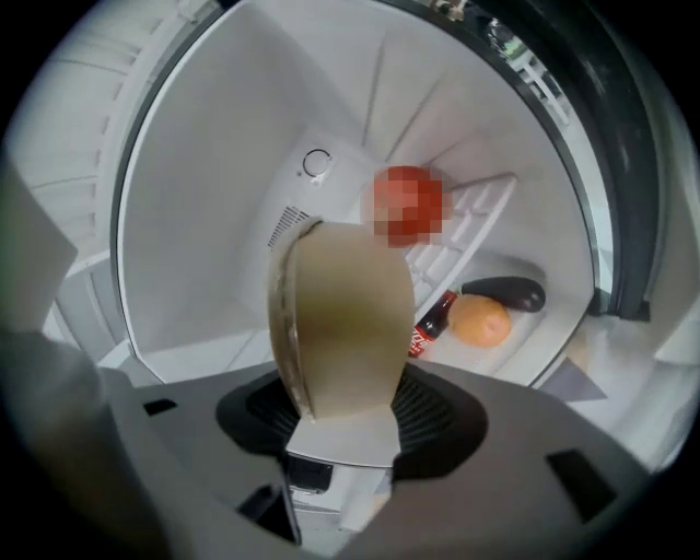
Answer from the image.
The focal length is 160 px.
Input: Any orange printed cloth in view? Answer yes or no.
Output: no
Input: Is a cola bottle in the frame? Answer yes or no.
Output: yes
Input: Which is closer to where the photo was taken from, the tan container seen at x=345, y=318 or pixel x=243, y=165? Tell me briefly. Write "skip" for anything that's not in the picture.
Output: The tan container seen at x=345, y=318 is closest.
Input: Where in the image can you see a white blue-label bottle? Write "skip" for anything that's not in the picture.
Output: skip
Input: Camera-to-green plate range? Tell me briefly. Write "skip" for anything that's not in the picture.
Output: skip
